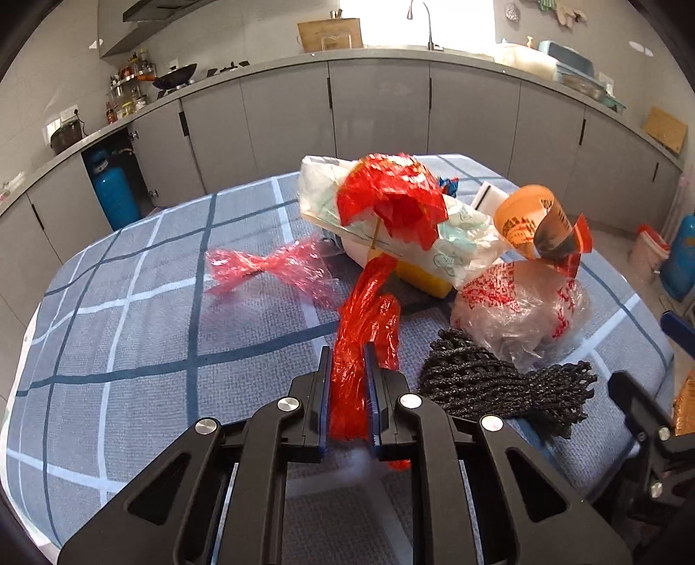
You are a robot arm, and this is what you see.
The distance between the lens and the spot at pixel (315, 199) is 0.178 m.
Measured in 3D, the distance from the spot at pixel (249, 139) to the spot at pixel (315, 199) is 1.257 m.
Checking the spot at pixel (303, 373) against the spot at pixel (430, 196), the farther from the camera turns out to be the spot at pixel (303, 373).
Depth-wise, of the spot at pixel (137, 297) and the spot at pixel (484, 293), the nearer is the spot at pixel (484, 293).
From the lens, the spot at pixel (249, 139) is about 1.141 m away.
